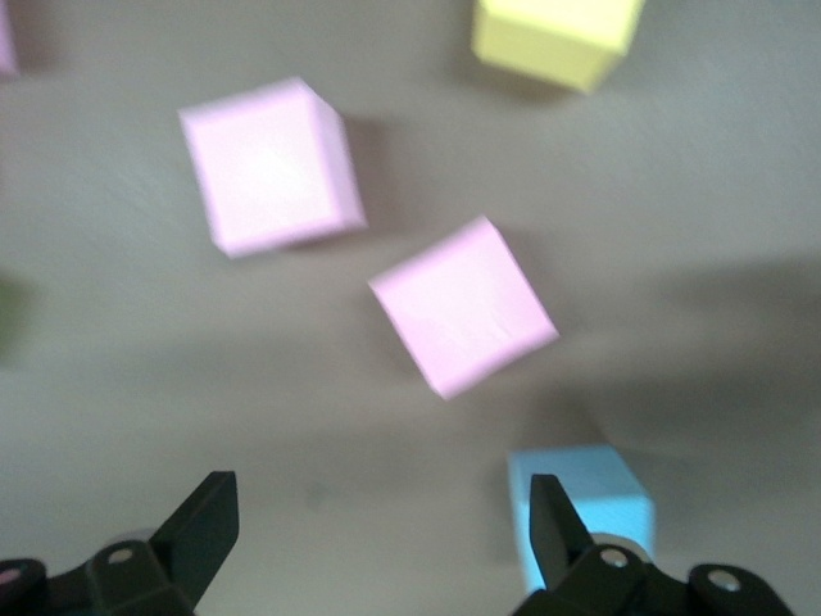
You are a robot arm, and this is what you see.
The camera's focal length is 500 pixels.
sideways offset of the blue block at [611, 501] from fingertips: right by 10.4 centimeters
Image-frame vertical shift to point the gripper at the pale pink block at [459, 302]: up
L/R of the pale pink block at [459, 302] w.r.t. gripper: right
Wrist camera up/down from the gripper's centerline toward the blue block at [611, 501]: down
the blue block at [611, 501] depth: 23.5 centimeters
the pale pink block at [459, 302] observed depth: 22.5 centimeters
